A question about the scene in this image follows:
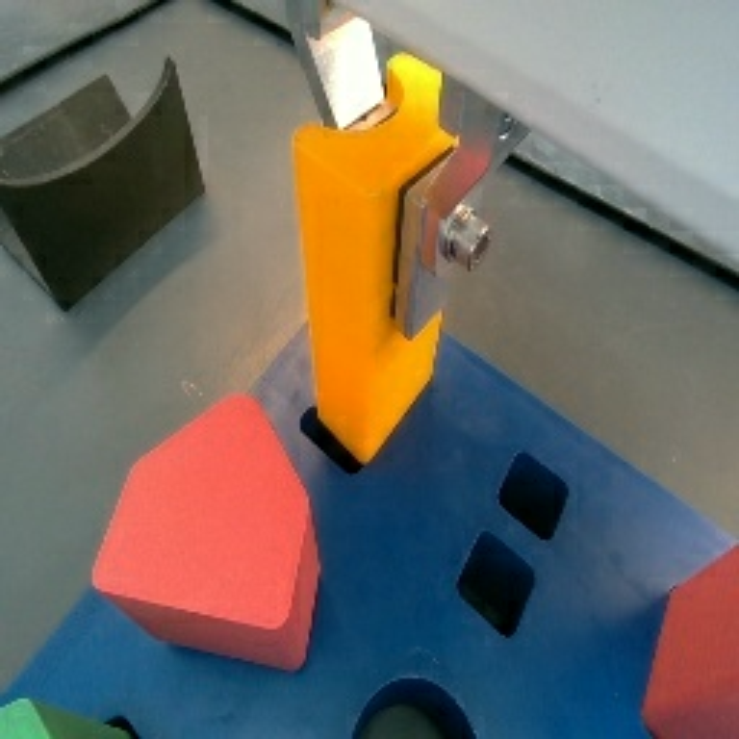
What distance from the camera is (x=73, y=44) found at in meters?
0.438

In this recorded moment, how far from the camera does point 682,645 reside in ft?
0.457

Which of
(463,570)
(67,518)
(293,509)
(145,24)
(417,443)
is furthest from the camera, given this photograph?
(145,24)

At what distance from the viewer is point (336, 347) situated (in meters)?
0.154

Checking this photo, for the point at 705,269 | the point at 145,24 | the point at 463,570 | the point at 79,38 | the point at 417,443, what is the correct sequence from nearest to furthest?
the point at 463,570 < the point at 417,443 < the point at 705,269 < the point at 79,38 < the point at 145,24

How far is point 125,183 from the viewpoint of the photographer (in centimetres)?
29.1

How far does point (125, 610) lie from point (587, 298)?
0.947 ft

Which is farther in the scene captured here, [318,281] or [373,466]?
[373,466]

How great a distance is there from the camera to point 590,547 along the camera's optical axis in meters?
0.171

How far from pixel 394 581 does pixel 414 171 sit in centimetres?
10.8

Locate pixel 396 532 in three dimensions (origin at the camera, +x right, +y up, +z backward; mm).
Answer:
(14, -46, -174)

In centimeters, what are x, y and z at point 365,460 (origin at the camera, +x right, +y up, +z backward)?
(0.2, -2.7, -18.5)

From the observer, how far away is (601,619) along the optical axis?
16.0 cm

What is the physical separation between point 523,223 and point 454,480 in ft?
0.664

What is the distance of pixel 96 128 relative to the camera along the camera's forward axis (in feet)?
1.141

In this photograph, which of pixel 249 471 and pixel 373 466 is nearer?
pixel 249 471

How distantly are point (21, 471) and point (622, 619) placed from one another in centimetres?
28.7

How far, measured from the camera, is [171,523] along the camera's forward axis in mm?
122

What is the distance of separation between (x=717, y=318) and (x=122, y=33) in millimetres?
557

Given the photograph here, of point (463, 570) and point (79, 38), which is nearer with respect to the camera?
point (463, 570)

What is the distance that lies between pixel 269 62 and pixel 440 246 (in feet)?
1.292

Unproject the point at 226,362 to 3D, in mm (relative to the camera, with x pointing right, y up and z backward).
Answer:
(-81, 5, -272)

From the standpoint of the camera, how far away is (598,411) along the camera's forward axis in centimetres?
25.7
